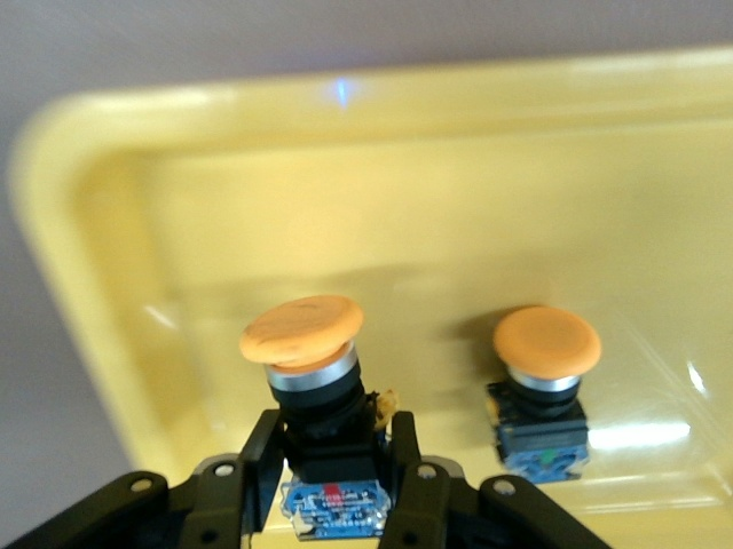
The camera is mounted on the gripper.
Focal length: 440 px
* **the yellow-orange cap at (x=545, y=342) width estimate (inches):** 1.6
